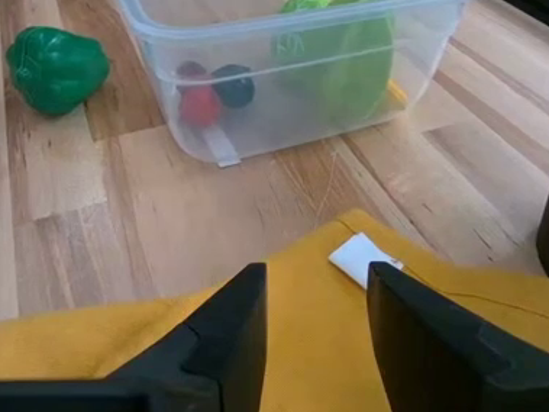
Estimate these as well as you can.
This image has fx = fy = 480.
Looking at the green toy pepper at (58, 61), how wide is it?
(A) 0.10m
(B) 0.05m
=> B
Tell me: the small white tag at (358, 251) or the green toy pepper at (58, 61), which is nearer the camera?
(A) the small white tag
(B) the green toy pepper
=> A
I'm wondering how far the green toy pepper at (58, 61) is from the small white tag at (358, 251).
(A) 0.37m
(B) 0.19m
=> B
